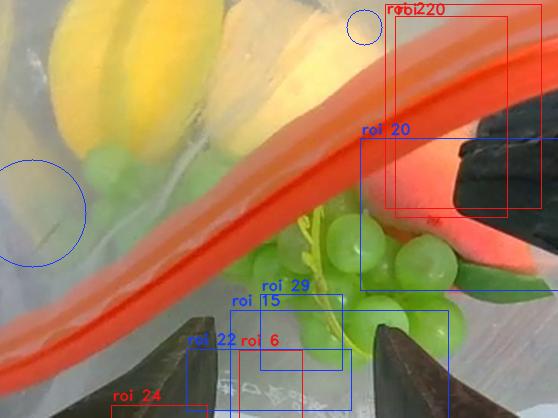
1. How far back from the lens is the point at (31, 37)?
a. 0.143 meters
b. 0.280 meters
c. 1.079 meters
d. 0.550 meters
b. 0.280 meters
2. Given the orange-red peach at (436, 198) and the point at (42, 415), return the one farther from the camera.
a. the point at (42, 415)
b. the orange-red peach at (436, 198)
a. the point at (42, 415)
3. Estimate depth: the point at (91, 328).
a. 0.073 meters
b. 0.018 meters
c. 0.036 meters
a. 0.073 meters
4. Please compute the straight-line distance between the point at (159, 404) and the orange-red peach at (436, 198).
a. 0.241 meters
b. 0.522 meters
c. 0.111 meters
c. 0.111 meters
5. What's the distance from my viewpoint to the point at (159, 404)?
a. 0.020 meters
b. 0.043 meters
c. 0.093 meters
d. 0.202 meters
c. 0.093 meters
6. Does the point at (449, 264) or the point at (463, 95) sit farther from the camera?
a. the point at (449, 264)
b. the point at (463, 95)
a. the point at (449, 264)
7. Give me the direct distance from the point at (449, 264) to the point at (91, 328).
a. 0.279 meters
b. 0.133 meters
b. 0.133 meters
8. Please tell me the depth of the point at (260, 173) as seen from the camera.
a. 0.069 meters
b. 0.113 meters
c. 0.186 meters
a. 0.069 meters
